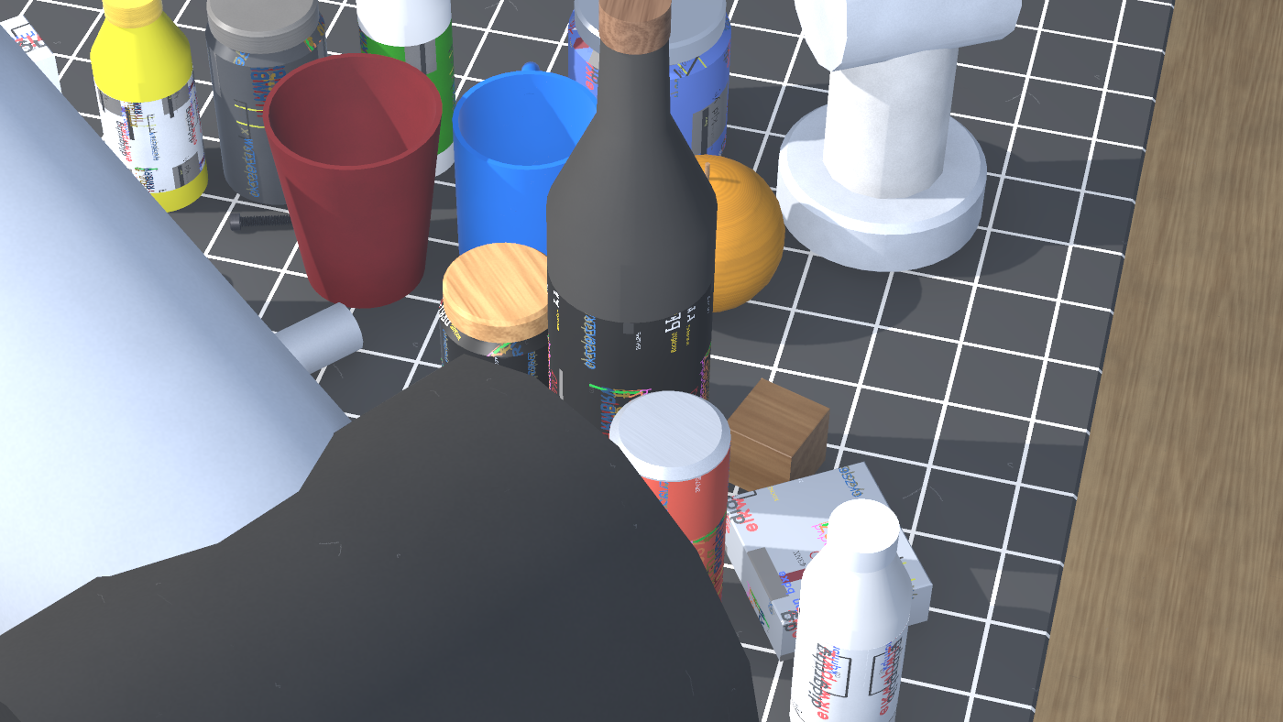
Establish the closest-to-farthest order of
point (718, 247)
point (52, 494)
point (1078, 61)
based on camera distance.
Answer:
1. point (52, 494)
2. point (718, 247)
3. point (1078, 61)

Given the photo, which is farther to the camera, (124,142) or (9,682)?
(124,142)

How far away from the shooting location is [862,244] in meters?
1.386

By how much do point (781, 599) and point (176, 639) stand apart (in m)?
0.788

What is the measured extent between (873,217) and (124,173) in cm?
89.3

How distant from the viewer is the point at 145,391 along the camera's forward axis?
47.2cm

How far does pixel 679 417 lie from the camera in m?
1.146

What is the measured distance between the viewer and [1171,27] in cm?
274.2

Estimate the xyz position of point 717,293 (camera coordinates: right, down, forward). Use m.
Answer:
(0.039, -0.034, 1.340)

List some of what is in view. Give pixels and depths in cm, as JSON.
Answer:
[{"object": "bolt", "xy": [257, 221], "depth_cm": 141.6}, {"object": "bottle", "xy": [630, 235], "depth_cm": 113.2}]

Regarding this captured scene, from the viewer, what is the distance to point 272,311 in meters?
1.377

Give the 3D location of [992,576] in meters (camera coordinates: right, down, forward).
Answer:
(0.168, 0.103, 1.259)

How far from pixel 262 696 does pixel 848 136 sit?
0.973m

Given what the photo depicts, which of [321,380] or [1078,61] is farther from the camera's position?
[1078,61]

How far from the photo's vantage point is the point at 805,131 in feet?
4.690

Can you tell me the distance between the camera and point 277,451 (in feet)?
1.551

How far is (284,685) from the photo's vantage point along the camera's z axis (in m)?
0.434

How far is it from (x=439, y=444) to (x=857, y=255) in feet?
3.078
